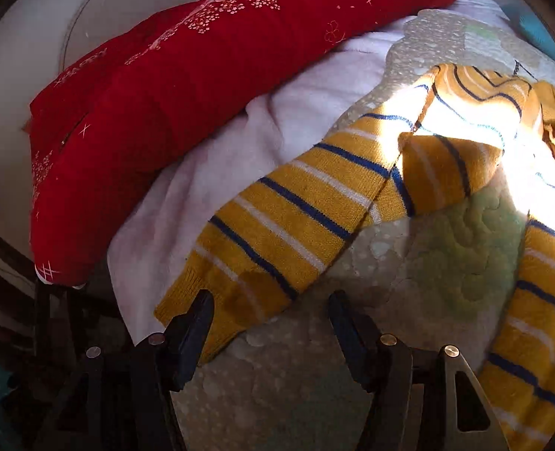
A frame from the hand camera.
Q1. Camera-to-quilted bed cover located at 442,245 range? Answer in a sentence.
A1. The range from the camera to the quilted bed cover located at 442,245 is 4.0 inches.

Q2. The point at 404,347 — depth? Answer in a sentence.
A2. The range from the camera to the point at 404,347 is 2.5 inches.

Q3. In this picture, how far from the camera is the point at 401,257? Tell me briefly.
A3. The point at 401,257 sits 4.3 inches from the camera.

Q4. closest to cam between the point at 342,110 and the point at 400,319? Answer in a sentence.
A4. Of the point at 342,110 and the point at 400,319, nearest the camera position is the point at 400,319.

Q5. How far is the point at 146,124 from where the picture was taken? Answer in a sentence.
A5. From where the picture was taken, the point at 146,124 is about 7.4 inches away.

